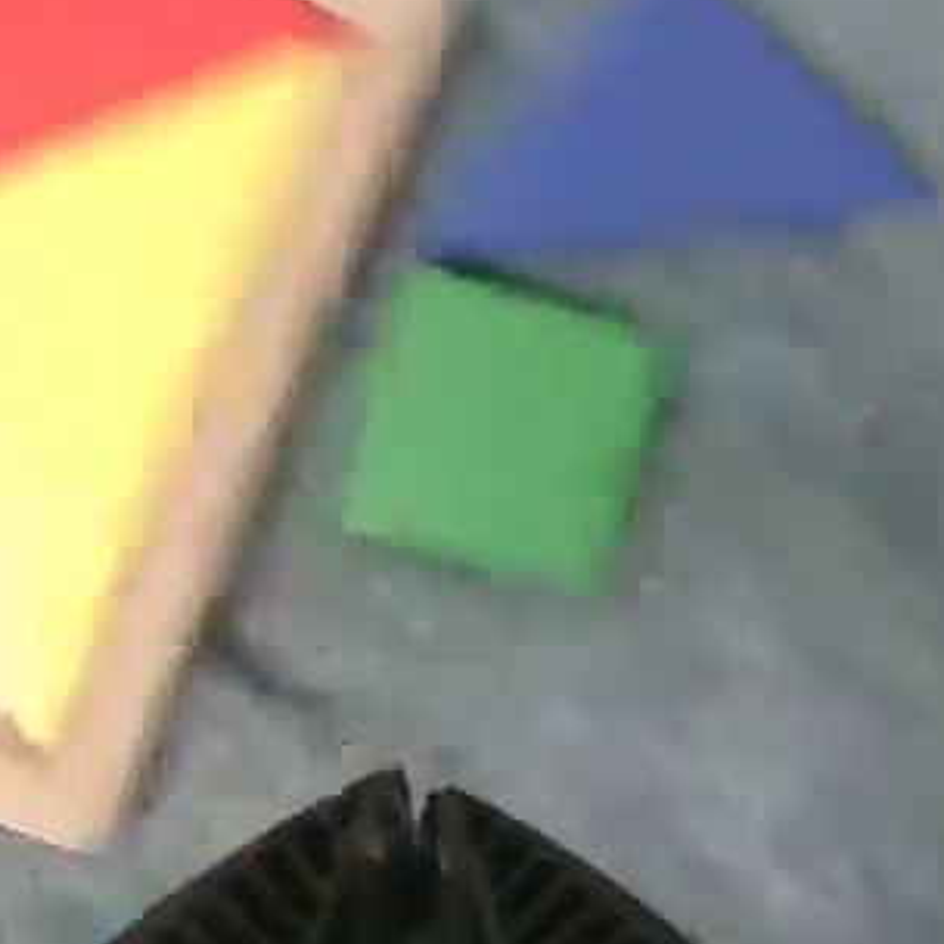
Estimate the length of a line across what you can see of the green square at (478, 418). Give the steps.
True size ~ 3.7 cm
Endpoints: (362, 386), (640, 463)
Size in pixels = sqrt((640 - 362)**2 + (463 - 386)**2) = 288 px
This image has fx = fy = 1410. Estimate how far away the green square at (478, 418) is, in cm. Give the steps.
Distance = focal length * true size / size in pixels = 1410 * 3.7 / 288 = 18.1 cm
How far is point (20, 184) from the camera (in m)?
0.170
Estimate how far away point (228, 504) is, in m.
0.179
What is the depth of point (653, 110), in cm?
17.2
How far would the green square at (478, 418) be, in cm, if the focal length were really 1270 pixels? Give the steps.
Distance = focal length * true size / size in pixels = 1270 * 3.7 / 288 = 16.3 cm
